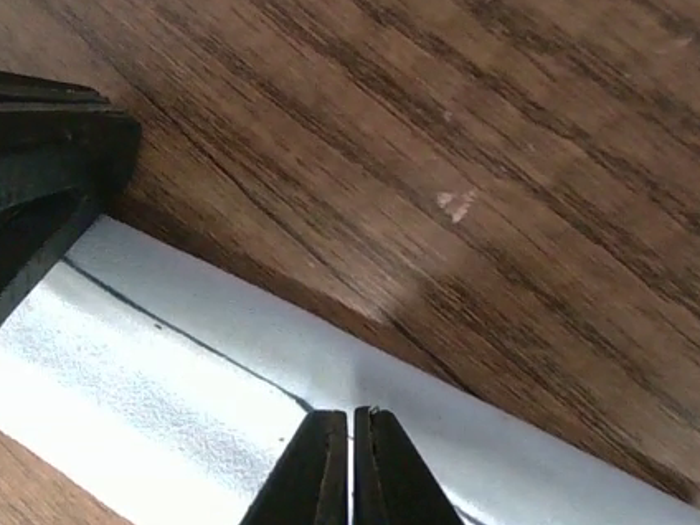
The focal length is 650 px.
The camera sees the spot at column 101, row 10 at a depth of 10.8cm.
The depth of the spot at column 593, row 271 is 9.6cm.
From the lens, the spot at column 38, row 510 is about 14.6cm away.
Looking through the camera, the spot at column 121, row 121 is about 10.1cm away.
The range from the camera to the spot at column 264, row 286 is 11.3cm.
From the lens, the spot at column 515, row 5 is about 8.9cm away.
